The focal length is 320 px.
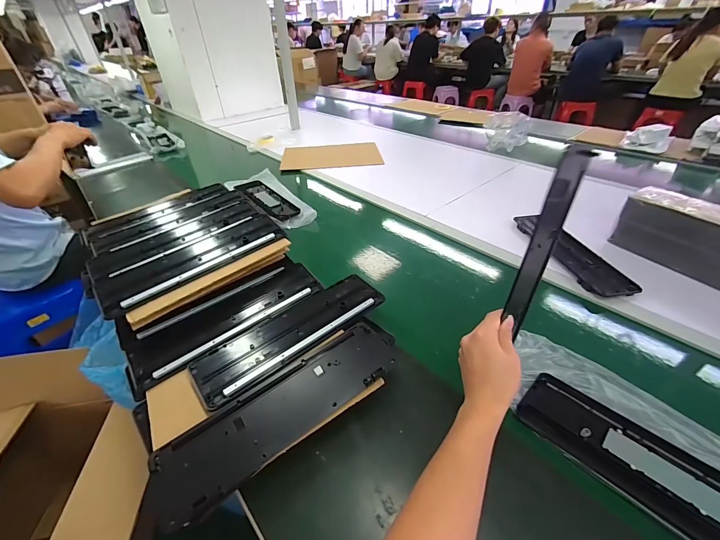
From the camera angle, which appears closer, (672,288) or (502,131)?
(672,288)

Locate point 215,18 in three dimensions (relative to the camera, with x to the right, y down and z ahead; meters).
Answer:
(-0.898, -1.558, 1.964)

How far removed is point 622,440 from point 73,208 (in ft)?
6.774

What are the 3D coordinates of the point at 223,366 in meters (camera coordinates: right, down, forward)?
(-0.224, 0.158, 0.515)

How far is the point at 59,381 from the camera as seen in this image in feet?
3.058

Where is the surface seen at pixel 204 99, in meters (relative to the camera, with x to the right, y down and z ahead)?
(-1.031, -1.129, 2.093)

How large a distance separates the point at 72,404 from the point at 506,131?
196.8 cm

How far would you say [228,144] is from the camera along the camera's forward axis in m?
2.473

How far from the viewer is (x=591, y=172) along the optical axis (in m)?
1.660

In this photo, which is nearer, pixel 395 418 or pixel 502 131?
pixel 395 418

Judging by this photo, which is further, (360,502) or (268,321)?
(268,321)

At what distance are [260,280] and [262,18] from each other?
7.615 feet

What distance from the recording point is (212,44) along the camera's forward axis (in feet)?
6.581

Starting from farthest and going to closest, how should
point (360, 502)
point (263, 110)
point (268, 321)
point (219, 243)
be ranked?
point (263, 110) > point (219, 243) > point (268, 321) > point (360, 502)

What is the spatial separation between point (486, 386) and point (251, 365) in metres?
0.357

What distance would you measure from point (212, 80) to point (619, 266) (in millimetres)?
2396

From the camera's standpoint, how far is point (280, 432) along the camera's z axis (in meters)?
0.439

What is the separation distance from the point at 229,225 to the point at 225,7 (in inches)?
80.94

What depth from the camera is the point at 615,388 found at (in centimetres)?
51.3

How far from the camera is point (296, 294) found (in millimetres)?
637

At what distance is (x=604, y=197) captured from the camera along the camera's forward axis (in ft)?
2.876

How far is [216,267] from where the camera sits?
0.630 m

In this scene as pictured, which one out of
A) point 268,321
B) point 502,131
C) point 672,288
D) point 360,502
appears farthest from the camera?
point 502,131
